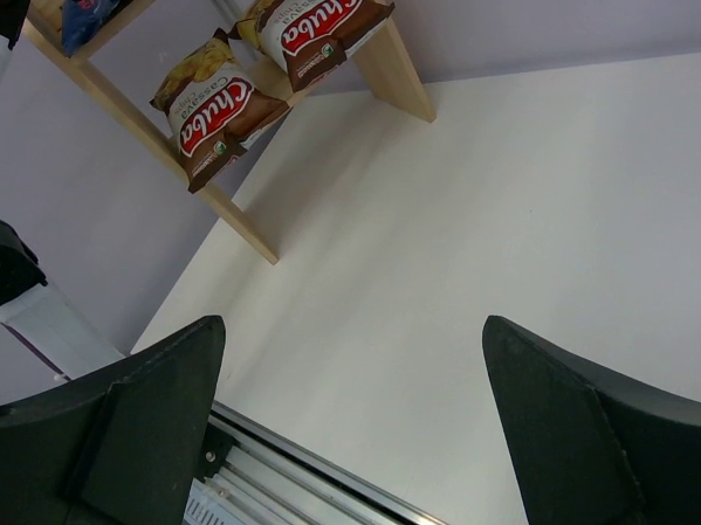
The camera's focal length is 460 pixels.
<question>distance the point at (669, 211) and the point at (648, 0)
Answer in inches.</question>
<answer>12.6</answer>
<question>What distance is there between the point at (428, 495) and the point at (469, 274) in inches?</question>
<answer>11.0</answer>
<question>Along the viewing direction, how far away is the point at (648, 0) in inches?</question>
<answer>24.6</answer>
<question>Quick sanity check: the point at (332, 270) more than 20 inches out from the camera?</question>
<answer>yes</answer>
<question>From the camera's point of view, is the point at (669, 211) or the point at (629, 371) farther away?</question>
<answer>point at (669, 211)</answer>
